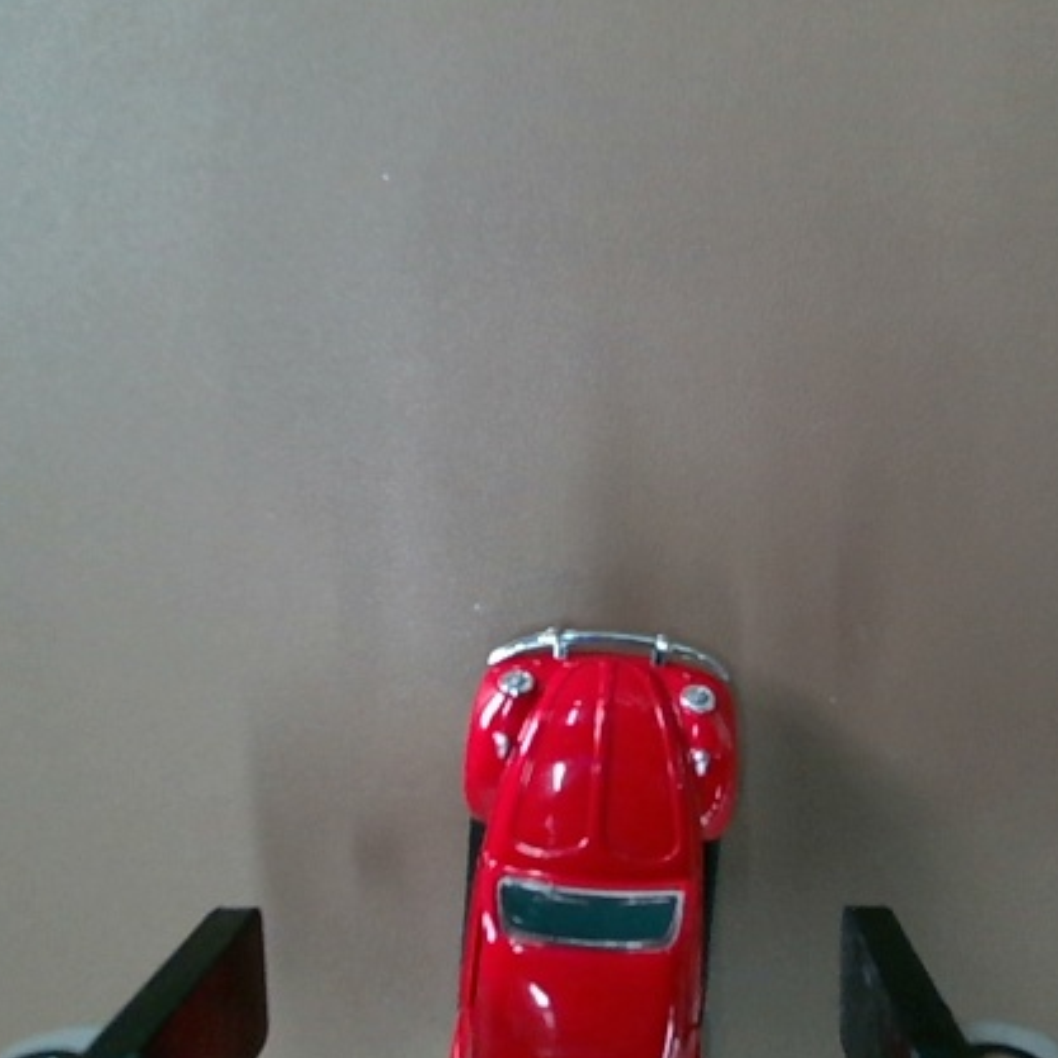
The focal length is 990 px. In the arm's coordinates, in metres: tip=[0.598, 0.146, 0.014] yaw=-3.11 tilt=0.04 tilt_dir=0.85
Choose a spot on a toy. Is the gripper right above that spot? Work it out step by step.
Toy: pixel (584, 952)
Spot straight below the gripper: (555, 928)
Gap right in the picture: about 0.006 m
Gap up in the picture: about 0.009 m (measured parallel to the ground, though from here the point appears below the landing spot)
Picture right, in the arm's axes = (cos(yaw), sin(yaw)) = (cos(-3.11), sin(-3.11)) = (-1.000, -0.032)
Picture up, in the arm's axes = (-sin(yaw), cos(yaw)) = (0.032, -1.000)
Move = gap right * picture right + gap up * picture up = 0.006 * (-1.000, -0.032) + 0.009 * (0.032, -1.000) = (-0.006, -0.009) m
Goal = tip + move = (0.598, 0.146) + (-0.006, -0.009) = (0.592, 0.137) m
Length of the move = sqrt((-0.006)^2 + (-0.009)^2) = 0.011 m
Lined up (within 0.02 m)? 0.011 < 0.02, so yes
